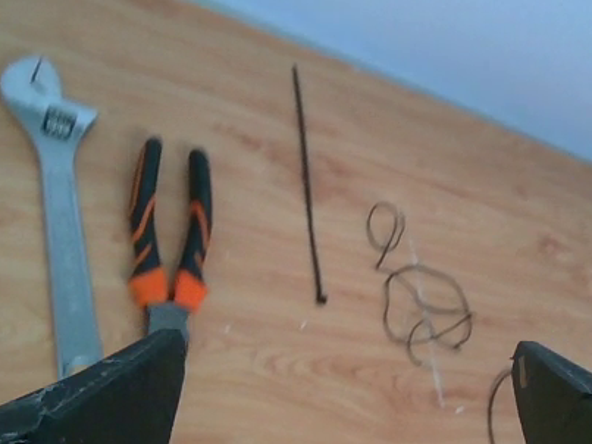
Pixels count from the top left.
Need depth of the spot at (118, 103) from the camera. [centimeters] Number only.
47.7
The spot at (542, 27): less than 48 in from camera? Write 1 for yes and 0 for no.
1
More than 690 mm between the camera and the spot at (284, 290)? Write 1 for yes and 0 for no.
0
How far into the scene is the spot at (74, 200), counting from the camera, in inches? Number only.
16.4
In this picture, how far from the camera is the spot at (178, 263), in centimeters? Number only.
43.6
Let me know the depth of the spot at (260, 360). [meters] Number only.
0.432
